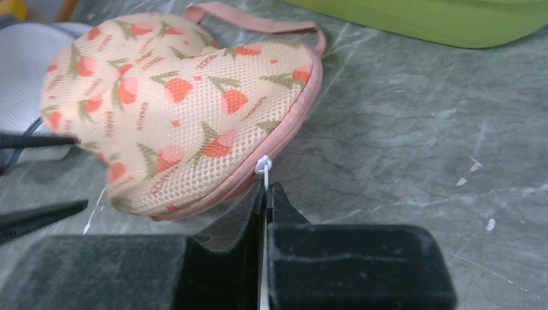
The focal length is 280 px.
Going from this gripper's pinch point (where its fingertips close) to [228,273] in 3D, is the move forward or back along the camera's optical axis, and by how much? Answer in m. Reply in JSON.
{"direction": "back", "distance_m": 0.101}

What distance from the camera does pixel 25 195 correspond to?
13.02 inches

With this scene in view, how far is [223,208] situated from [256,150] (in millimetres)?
112

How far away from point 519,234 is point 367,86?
14.9 cm

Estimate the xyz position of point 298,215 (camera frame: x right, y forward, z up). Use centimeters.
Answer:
(0.7, 9.6, -2.1)

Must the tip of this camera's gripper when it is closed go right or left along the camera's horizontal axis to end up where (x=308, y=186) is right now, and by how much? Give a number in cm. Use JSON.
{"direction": "right", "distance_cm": 3.0}

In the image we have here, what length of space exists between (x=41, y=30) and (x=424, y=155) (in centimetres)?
42.8

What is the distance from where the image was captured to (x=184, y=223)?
0.251 metres

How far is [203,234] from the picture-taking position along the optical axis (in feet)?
0.254

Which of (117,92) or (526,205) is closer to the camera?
(526,205)

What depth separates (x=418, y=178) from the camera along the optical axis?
0.673 ft

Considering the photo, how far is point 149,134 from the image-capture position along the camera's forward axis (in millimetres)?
199

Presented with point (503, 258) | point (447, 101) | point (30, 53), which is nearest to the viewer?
point (503, 258)

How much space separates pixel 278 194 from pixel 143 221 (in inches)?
7.96

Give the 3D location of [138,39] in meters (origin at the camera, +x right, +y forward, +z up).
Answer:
(-0.130, 0.256, 0.106)

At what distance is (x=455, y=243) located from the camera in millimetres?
185

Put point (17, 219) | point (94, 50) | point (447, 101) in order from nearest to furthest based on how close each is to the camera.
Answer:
point (17, 219)
point (447, 101)
point (94, 50)

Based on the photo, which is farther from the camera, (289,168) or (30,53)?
(30,53)

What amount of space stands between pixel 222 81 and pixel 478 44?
19.4 cm

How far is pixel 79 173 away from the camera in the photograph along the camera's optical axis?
12.38 inches

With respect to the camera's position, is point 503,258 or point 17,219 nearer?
point 17,219

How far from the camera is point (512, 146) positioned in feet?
0.633

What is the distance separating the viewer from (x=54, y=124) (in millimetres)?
242

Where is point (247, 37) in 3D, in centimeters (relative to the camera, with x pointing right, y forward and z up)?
(-3.4, 30.2, 12.5)

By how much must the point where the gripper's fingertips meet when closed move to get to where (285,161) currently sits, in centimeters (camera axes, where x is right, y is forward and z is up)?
(1.1, 9.3, 1.2)

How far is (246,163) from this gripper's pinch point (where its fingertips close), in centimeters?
1.8

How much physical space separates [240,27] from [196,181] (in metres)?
0.218
